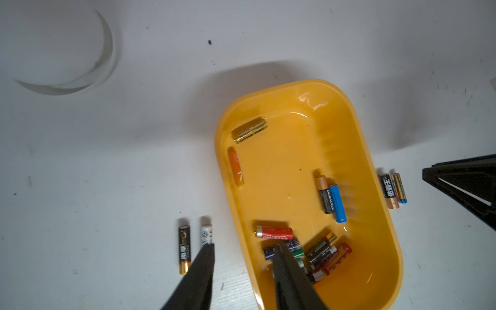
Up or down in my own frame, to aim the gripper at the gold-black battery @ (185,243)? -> down
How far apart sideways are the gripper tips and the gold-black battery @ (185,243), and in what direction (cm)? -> 7.2 cm left
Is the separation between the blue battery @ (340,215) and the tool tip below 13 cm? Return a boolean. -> false
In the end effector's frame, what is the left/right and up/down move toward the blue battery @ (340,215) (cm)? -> 12.8 cm right / 9.0 cm down
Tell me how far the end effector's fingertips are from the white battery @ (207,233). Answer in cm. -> approximately 13.1 cm
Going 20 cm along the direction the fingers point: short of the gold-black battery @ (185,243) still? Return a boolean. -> false
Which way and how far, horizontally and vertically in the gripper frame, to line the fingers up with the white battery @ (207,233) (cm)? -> 4.6 cm left / 8.9 cm down
